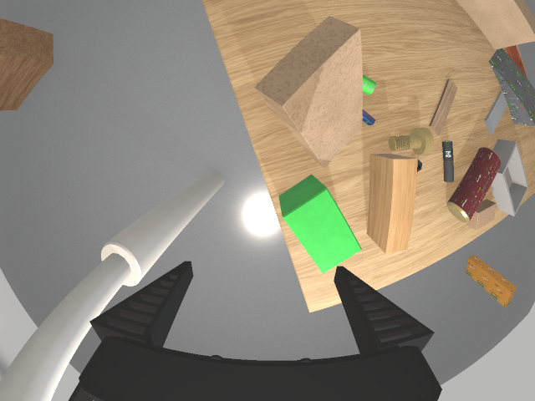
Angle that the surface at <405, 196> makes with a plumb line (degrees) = 90
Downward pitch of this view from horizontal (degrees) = 74
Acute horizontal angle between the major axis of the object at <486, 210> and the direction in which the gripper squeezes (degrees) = 18
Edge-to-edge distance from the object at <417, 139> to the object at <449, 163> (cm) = 4.7
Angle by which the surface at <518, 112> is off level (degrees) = 90
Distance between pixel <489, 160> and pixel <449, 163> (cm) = 8.8
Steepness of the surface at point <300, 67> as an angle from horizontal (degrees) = 30
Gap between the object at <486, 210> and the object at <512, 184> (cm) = 2.6
